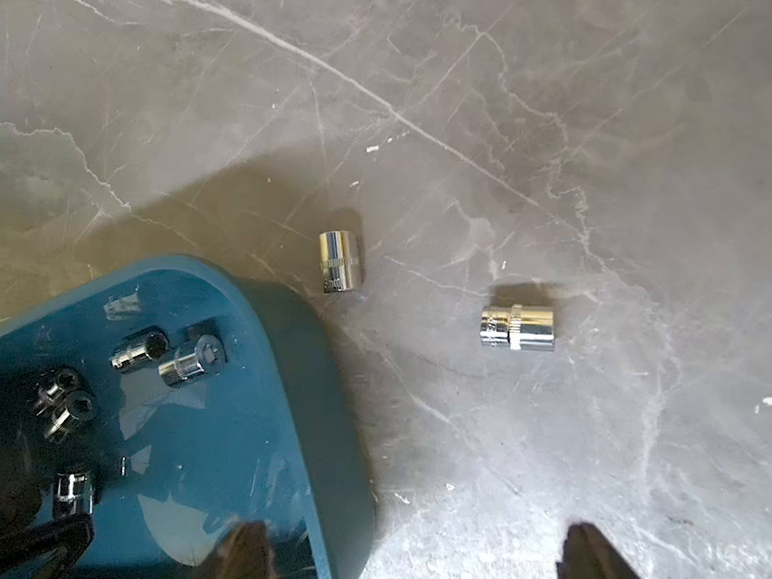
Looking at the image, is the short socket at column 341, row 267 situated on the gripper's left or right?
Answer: Left
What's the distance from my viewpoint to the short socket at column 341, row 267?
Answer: 21.6 centimetres
